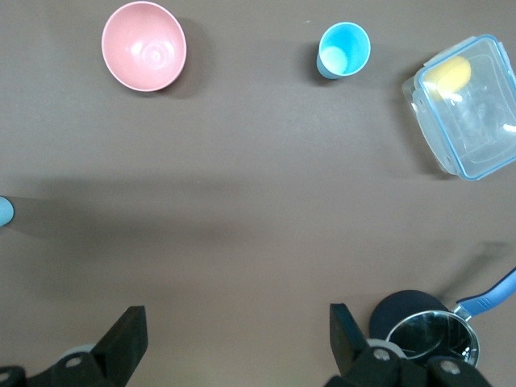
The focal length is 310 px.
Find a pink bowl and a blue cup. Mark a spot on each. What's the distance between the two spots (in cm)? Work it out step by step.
Pink bowl: pixel (143, 42), depth ≈ 52.4 cm
Blue cup: pixel (344, 44), depth ≈ 51.8 cm
Offset across the image ≈ 33.8 cm
Depth offset = 52.4 − 51.8 = 0.6 cm
Total distance = √(offset across the image² + depth offset²) = √(33.8² + 0.6²) = 33.8 cm
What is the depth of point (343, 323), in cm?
12.6
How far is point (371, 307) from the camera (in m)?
0.62
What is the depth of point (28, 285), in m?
0.62
